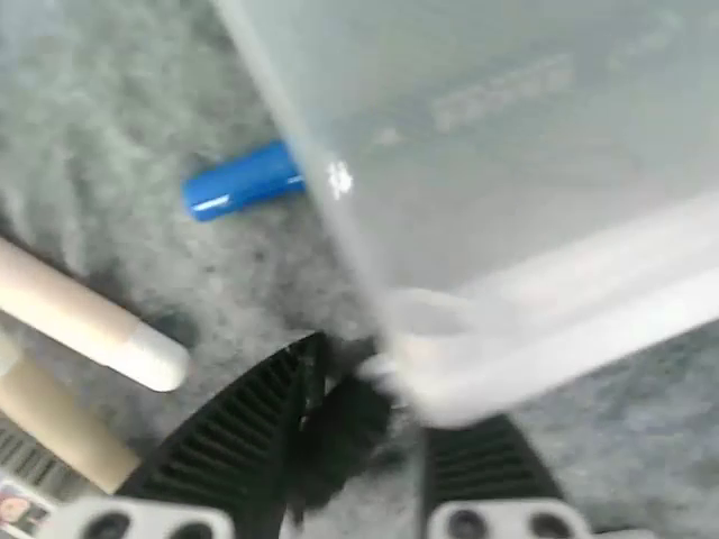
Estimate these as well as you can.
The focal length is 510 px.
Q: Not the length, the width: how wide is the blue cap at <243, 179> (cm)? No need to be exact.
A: 1
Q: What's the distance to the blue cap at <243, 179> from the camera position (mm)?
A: 111
